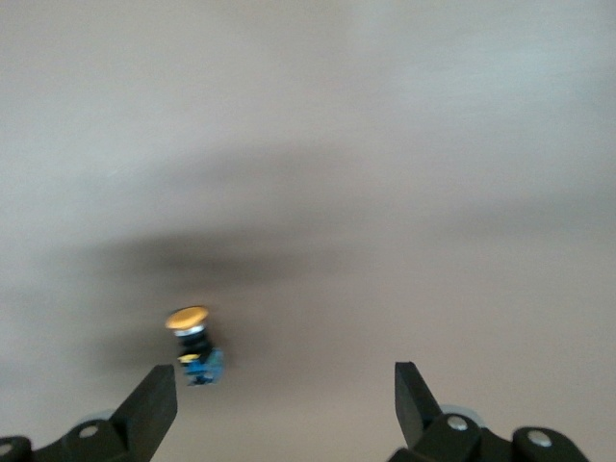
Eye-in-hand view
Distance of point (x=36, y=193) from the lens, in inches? Depth: 15.3 in.
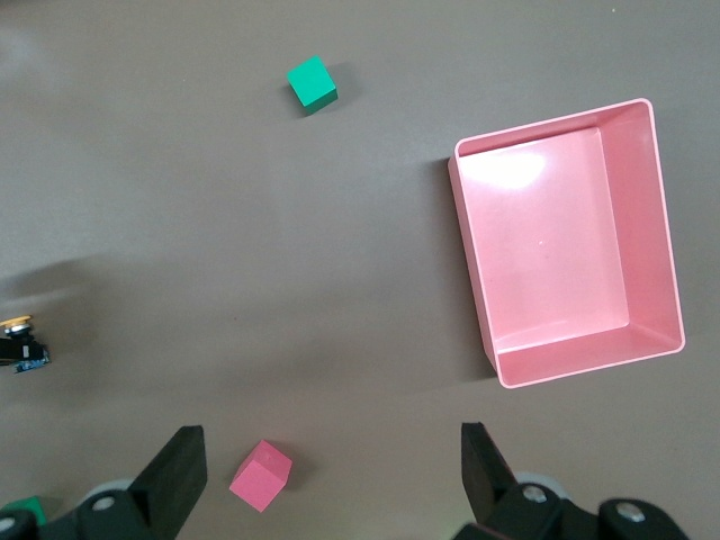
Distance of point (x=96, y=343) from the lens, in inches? Depth: 25.9 in.
